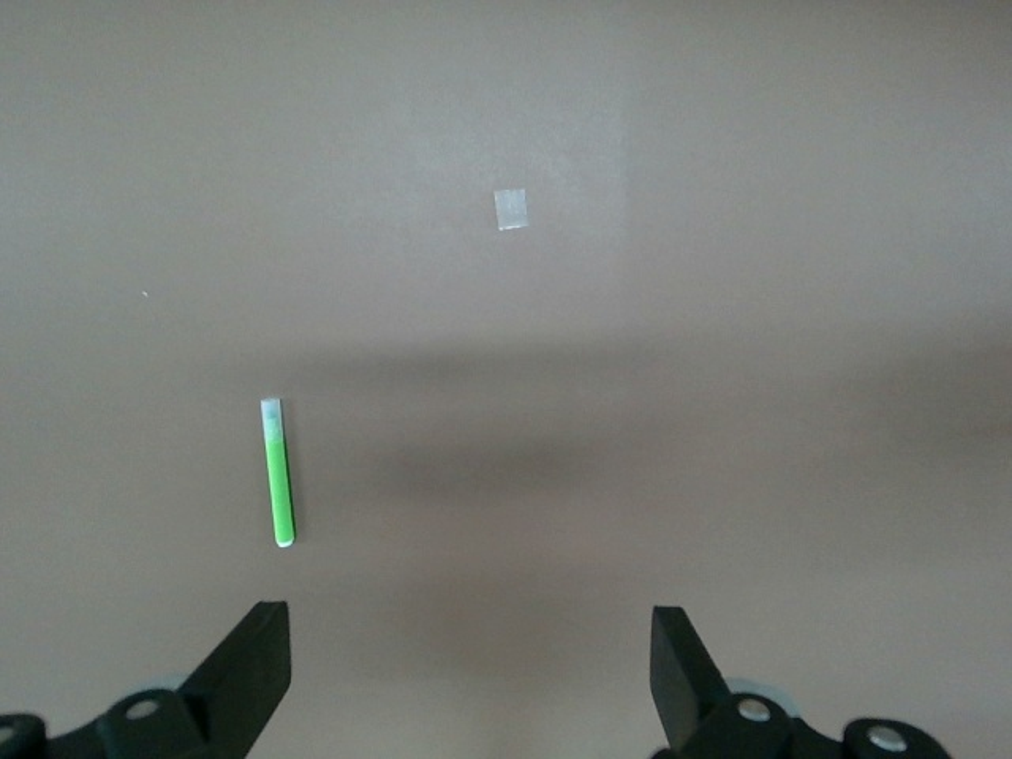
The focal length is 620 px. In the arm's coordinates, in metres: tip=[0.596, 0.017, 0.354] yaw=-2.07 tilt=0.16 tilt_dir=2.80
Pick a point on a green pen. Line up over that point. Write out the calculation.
Green pen: at (272, 404)
Spot straight below the gripper: (487, 355)
Error right in the picture ~ -0.183 m
Error up in the picture ~ -0.037 m
Picture right, in the arm's axes = (cos(yaw), sin(yaw)) = (cos(-2.07), sin(-2.07)) = (-0.479, -0.878)
Picture up, in the arm's axes = (-sin(yaw), cos(yaw)) = (0.878, -0.479)
Move = error right * picture right + error up * picture up = -0.183 * (-0.479, -0.878) + (-0.037) * (0.878, -0.479) = (0.055, 0.178) m
Target = tip + move = (0.596, 0.017) + (0.055, 0.178) = (0.651, 0.195) m
Distance to move = sqrt(0.055**2 + 0.178**2) = 0.186 m
Already lined up (within 0.02 m)? 0.186 >= 0.02, so no
